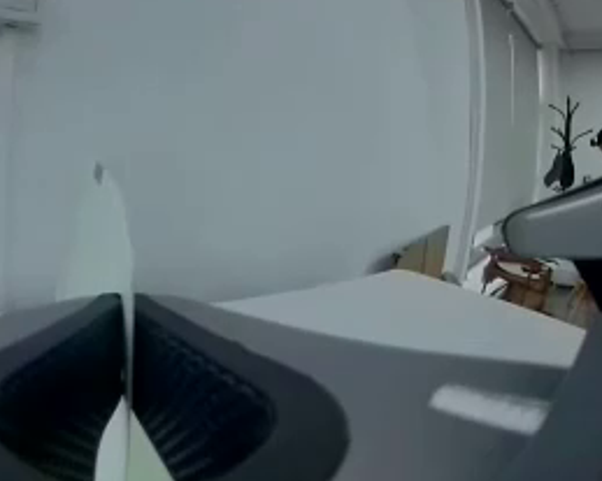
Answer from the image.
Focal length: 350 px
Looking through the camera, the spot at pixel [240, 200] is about seventy-three centimetres away.
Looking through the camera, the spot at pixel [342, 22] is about eighty-five centimetres away.
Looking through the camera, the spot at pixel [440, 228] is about one hundred fifty-five centimetres away.
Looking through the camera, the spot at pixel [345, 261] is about one hundred eight centimetres away.
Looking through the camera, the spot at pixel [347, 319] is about seventy centimetres away.
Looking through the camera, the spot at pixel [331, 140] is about ninety centimetres away.
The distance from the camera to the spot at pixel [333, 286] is eighty-four centimetres.
